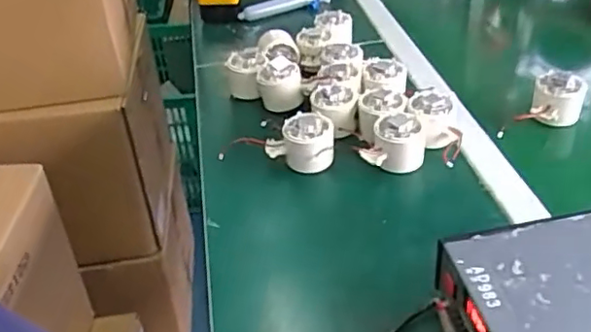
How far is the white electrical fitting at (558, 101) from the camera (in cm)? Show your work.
Edges: (532, 97), (586, 97)
True span ≈ 6.4 cm
Span in the image = 586 − 532 = 54 px
Focal length ≈ 590 px
Distance from the camera = focal length × true span ÷ span in the image = 590 × 6.4 ÷ 54 = 69.9 cm
